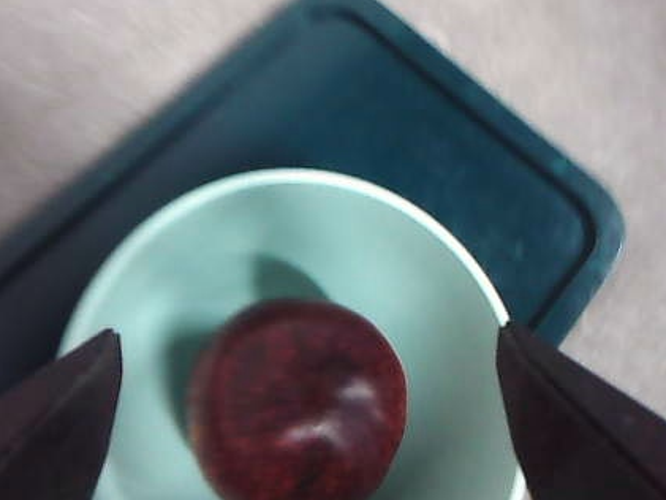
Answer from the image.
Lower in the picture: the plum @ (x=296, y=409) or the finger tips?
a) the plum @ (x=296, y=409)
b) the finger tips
a
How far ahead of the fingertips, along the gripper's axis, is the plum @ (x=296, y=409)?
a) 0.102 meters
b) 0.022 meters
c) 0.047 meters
c
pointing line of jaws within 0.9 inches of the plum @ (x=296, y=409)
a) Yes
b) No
b
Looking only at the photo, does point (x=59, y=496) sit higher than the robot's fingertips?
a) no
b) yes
a
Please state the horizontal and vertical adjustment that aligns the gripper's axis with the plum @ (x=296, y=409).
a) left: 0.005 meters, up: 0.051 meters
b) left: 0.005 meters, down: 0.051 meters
b
